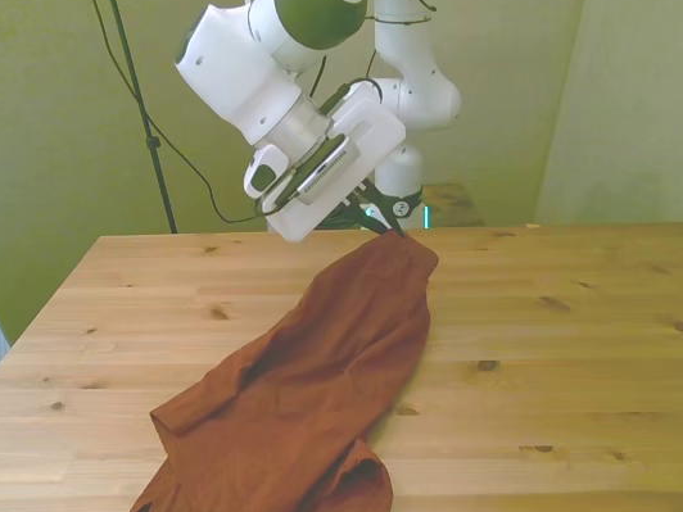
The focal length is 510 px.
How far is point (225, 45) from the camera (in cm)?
51.4
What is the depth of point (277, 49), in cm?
55.5
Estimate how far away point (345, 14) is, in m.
0.509
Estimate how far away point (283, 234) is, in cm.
62.9
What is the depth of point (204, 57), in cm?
51.3
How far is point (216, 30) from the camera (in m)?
0.513
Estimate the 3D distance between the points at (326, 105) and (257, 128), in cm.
8.9
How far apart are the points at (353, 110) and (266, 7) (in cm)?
14.1
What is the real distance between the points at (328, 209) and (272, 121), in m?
0.132
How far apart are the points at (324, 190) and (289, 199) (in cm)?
4.3
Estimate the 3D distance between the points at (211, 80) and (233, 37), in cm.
4.8
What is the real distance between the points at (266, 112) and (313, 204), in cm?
12.7
